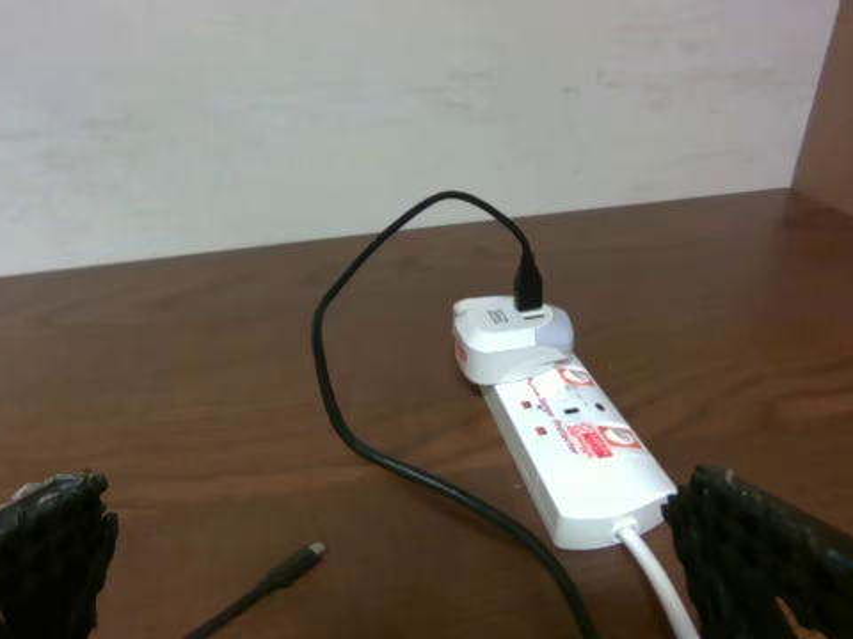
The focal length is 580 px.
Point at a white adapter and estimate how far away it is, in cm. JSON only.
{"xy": [512, 343], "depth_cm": 34.0}
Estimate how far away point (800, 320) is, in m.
0.424
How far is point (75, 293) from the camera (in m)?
0.551
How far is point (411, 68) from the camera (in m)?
0.544
